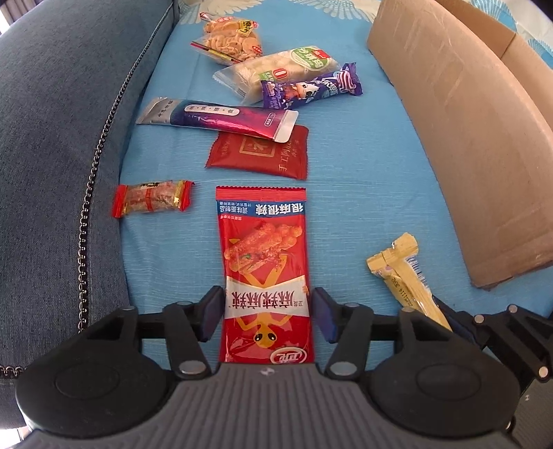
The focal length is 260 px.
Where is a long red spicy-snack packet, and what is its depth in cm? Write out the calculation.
Pixel: (264, 273)
Edge pixels: (225, 276), (308, 274)
Apparent span = √((308 − 225)² + (276 − 274)²) = 83 px
Actual span ≈ 4.9 cm
Distance from the camera = focal length × actual span / apparent span = 260 × 4.9 / 83 = 15.3 cm
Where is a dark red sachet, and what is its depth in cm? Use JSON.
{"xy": [259, 155], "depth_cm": 19.8}
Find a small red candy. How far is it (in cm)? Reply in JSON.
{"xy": [152, 202], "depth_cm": 18.1}
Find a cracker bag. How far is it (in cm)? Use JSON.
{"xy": [230, 43], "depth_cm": 22.0}
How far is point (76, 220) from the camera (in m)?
0.138
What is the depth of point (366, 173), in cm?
20.3
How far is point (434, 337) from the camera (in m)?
0.072
